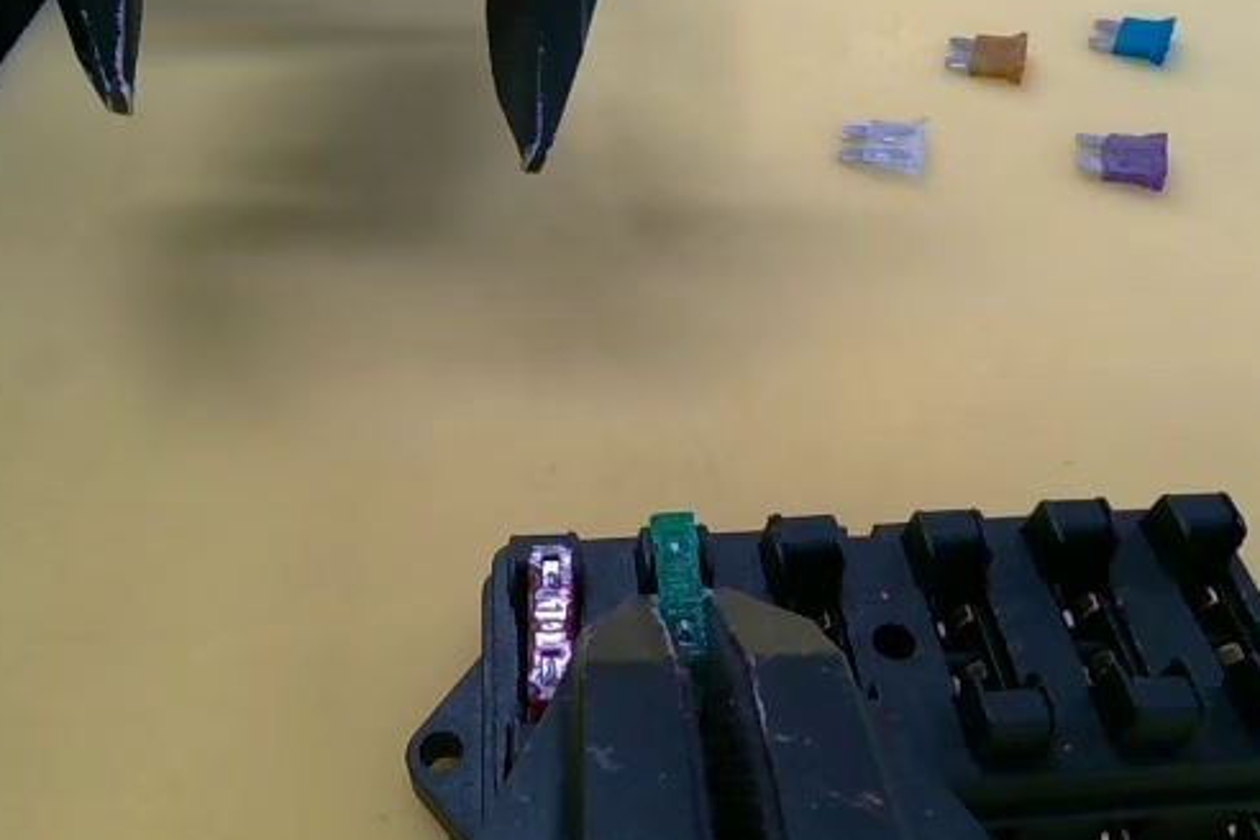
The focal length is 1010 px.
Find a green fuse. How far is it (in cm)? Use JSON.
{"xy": [674, 531], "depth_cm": 11.1}
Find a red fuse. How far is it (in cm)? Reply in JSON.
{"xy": [554, 605], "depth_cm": 11.8}
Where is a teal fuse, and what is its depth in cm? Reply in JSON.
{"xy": [1135, 37], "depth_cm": 26.1}
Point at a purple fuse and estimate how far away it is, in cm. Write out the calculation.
Position in the image: (1117, 157)
Endpoints: (1076, 162), (1166, 162)
Apparent size = 1166 - 1076 = 90 px
Actual size ≈ 1.9 cm
Depth = focal length × actual size / apparent size = 1010 × 1.9 / 90 = 21.3 cm
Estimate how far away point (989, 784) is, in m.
0.106
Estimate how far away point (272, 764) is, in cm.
13.1
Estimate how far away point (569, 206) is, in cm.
21.1
